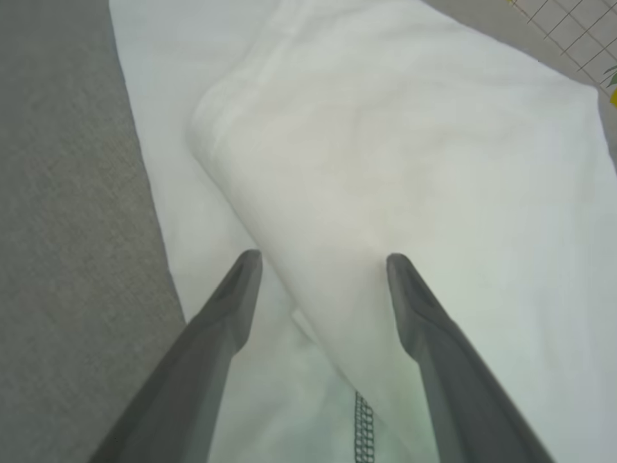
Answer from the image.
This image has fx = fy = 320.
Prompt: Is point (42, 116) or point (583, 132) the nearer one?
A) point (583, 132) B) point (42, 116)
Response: B) point (42, 116)

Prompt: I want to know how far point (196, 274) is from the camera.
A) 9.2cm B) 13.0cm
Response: B) 13.0cm

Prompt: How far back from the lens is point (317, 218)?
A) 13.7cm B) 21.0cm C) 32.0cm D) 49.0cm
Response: A) 13.7cm

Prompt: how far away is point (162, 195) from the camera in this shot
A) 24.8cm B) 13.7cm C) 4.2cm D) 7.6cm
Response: B) 13.7cm

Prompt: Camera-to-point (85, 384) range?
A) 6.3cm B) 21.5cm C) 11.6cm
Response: C) 11.6cm

